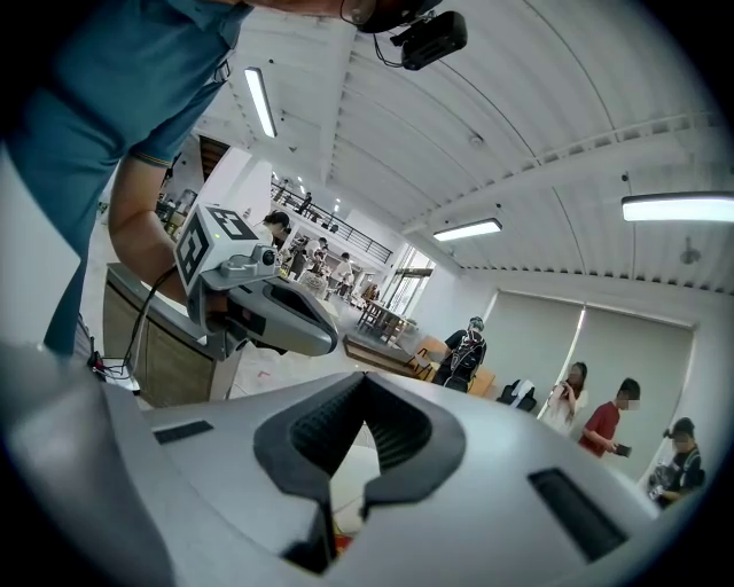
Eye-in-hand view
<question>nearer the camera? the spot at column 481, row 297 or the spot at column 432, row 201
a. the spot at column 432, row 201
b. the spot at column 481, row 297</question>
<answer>a</answer>
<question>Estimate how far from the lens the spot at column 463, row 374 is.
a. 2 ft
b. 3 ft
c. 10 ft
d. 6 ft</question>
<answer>d</answer>
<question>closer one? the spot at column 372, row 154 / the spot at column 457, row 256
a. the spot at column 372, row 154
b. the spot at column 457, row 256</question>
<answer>a</answer>
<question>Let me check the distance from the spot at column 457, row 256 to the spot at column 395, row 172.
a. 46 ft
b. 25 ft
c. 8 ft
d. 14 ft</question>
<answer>c</answer>
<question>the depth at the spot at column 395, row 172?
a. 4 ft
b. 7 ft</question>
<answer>b</answer>
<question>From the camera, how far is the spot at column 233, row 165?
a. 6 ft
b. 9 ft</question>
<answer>b</answer>
